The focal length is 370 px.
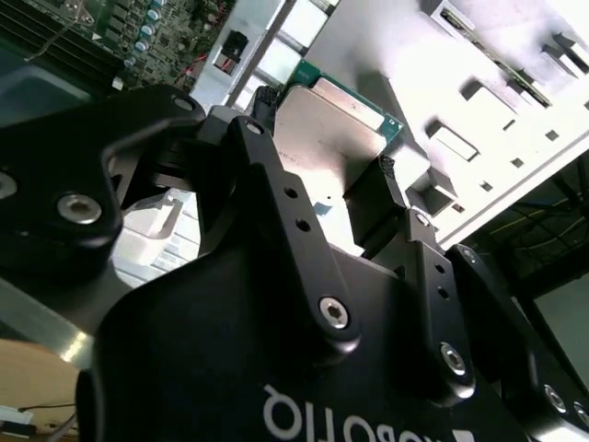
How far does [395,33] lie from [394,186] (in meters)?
0.225

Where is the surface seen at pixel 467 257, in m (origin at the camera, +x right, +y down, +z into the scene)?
(0.059, 0.013, 0.123)

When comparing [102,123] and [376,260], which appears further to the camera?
[376,260]

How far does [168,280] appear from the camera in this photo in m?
0.067

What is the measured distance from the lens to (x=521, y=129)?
367 millimetres

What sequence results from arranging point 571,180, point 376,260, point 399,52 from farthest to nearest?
1. point 571,180
2. point 399,52
3. point 376,260

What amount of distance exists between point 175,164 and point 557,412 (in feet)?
0.386

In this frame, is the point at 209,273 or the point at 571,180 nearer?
the point at 209,273

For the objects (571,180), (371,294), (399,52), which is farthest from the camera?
(571,180)

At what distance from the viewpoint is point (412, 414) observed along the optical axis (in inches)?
2.76

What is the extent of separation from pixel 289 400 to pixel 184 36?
12.40 inches

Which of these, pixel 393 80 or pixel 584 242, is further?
pixel 584 242

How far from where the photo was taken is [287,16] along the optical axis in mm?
305

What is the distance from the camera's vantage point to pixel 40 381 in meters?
1.041

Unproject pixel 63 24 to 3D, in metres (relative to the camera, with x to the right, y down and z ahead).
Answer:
(-0.190, -0.162, 0.298)

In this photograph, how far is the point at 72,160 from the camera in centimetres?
7.1

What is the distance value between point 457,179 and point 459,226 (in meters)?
0.077

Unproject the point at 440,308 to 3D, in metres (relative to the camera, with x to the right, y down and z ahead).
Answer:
(0.036, 0.021, 0.088)

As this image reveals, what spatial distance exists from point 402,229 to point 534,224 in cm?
160.8

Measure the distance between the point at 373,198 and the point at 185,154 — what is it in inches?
2.89

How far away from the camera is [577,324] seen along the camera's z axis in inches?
46.68

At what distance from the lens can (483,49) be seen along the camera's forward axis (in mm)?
302

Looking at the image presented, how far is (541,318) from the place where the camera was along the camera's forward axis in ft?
4.127
